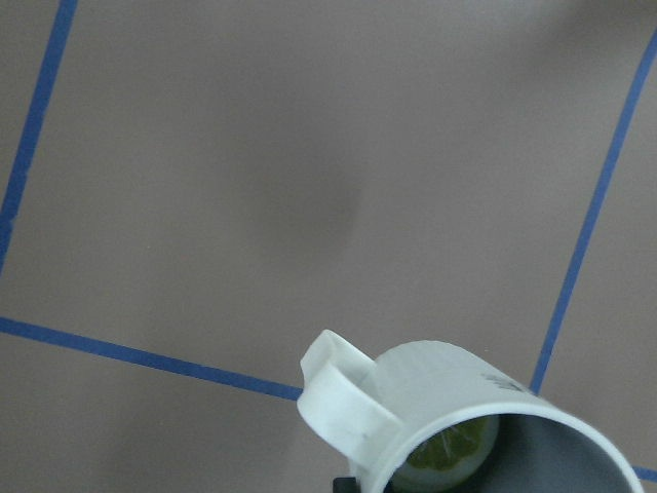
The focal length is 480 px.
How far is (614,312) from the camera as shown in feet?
1.26

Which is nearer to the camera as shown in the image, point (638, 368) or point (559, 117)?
point (559, 117)

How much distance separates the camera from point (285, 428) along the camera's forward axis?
350 millimetres

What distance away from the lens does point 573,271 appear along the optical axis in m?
0.38

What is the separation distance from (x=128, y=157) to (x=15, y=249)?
0.09 meters

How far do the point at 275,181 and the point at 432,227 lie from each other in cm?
12.0

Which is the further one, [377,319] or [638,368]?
[638,368]

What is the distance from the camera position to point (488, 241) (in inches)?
14.21

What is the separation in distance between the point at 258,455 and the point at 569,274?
0.28 meters

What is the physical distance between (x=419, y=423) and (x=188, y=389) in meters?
0.24

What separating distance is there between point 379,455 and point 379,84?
26.4 cm

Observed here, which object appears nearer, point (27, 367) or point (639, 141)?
point (27, 367)

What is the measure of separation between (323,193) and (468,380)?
206 mm

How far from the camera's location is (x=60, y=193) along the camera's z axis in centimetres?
30.8

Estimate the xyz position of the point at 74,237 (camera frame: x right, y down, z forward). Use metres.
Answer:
(-0.167, -0.008, 0.313)

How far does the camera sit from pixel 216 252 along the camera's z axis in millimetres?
329

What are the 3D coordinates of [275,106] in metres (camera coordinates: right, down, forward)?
(-0.036, -0.097, 0.325)

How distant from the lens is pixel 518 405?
142 millimetres

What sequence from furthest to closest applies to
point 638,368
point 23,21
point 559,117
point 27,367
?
point 638,368 > point 559,117 > point 27,367 > point 23,21

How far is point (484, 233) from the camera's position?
36.0 centimetres

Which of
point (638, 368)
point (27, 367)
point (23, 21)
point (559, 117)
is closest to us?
point (23, 21)

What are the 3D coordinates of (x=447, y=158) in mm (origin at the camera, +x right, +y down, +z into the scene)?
(86, -66, 349)

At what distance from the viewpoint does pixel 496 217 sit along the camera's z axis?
14.16 inches
